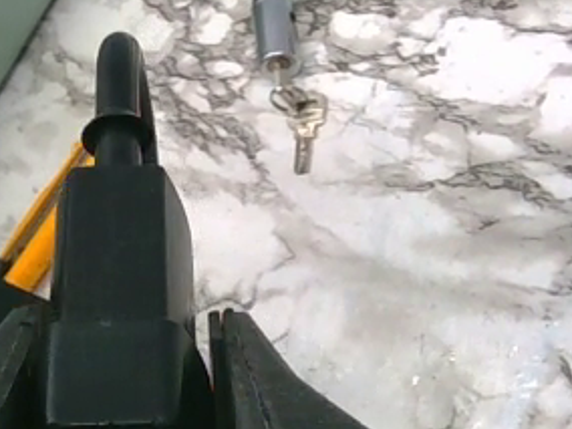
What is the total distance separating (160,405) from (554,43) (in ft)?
0.937

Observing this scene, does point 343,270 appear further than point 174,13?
No

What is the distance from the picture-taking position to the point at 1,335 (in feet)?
0.410

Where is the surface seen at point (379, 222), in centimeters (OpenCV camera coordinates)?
(3.9, 0.3, 34.3)

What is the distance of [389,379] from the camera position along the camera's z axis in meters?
0.313

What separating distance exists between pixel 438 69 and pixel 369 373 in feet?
0.456

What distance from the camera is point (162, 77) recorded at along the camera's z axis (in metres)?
0.444

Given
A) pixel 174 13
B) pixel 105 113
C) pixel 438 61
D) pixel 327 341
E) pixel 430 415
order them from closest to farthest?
pixel 105 113 < pixel 430 415 < pixel 327 341 < pixel 438 61 < pixel 174 13

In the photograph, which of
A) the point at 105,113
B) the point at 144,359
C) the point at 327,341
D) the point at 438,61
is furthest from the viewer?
the point at 438,61

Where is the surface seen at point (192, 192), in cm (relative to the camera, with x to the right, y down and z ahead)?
(-4.8, -1.1, 39.8)

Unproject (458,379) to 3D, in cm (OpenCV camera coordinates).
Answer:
(6.2, 6.1, 30.1)

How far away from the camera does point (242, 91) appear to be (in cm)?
41.1

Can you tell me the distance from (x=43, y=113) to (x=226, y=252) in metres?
0.183

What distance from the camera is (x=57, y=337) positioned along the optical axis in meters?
0.107

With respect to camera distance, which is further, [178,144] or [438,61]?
[178,144]

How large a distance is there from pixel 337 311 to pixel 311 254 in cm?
3.0

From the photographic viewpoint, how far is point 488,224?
1.056ft

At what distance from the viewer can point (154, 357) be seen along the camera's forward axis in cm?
10.8

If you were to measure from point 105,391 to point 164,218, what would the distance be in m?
0.030

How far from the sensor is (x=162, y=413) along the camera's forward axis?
10.4 cm

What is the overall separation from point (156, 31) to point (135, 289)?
1.223 feet

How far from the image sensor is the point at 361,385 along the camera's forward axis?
0.317m

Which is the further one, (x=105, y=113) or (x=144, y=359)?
(x=105, y=113)
